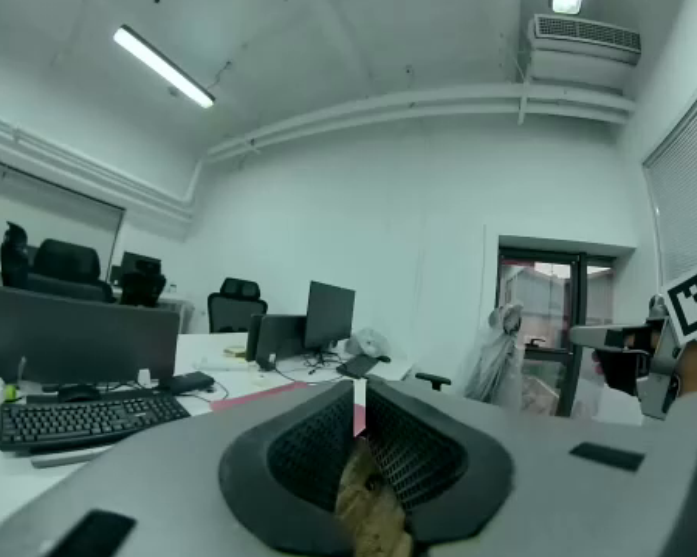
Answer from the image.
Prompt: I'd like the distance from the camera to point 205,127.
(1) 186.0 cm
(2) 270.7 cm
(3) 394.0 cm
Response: 2

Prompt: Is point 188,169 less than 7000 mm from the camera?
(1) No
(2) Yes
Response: 2

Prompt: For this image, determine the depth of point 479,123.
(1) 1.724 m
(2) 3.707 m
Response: 1

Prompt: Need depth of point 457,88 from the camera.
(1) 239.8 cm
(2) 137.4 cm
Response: 2

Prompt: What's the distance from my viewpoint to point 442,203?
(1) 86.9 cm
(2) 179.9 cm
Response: 2

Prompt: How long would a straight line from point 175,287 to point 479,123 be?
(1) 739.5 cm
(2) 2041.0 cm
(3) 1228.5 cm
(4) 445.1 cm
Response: 4

